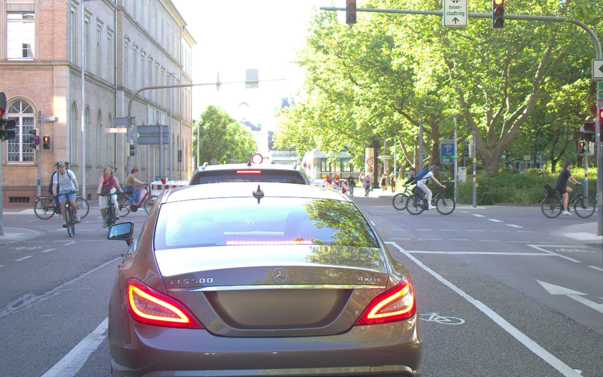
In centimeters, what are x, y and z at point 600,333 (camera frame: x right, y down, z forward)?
(296, 145, 1059)

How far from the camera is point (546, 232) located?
93.1ft

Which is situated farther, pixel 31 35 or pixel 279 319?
pixel 31 35

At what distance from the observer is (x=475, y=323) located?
1096 cm

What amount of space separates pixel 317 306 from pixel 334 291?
0.40 feet

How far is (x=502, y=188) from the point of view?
51.0m

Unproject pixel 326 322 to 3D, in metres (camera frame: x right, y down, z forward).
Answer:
(0.14, 0.73, 5.72)

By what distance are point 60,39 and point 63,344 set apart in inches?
1427

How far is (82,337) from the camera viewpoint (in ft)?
33.1

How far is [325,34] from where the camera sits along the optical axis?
70.5 m

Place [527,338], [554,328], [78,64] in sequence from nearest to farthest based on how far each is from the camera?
[527,338] → [554,328] → [78,64]

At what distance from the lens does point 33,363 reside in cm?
883

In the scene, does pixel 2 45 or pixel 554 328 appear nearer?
pixel 554 328

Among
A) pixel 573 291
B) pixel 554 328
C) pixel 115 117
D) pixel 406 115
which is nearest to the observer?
pixel 554 328

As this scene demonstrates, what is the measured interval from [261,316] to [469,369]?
3139 millimetres

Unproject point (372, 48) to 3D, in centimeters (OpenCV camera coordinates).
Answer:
(527, -982, 7803)

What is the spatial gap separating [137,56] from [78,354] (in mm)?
51392

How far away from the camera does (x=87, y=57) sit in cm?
4687

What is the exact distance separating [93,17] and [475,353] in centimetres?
3785

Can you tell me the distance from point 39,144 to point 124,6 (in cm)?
1133

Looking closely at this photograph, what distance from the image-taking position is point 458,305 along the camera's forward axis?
1242cm

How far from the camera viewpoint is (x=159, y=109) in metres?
68.3
